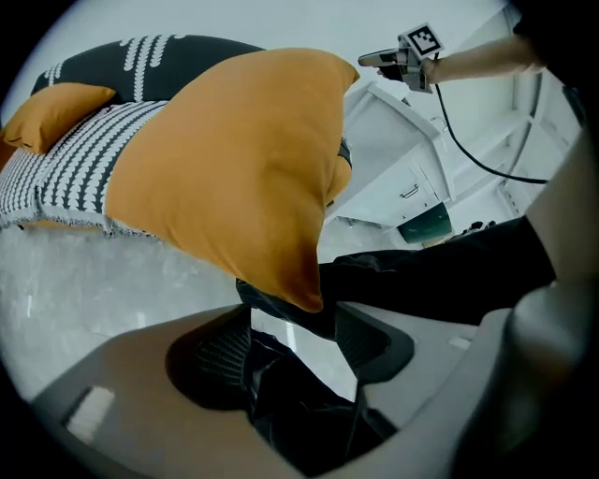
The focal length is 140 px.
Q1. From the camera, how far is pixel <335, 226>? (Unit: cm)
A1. 106.5 cm

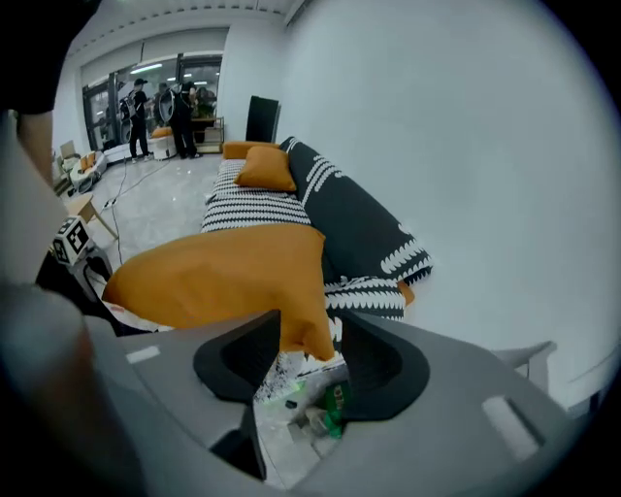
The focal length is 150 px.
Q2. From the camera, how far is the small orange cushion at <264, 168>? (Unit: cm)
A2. 86.2 cm

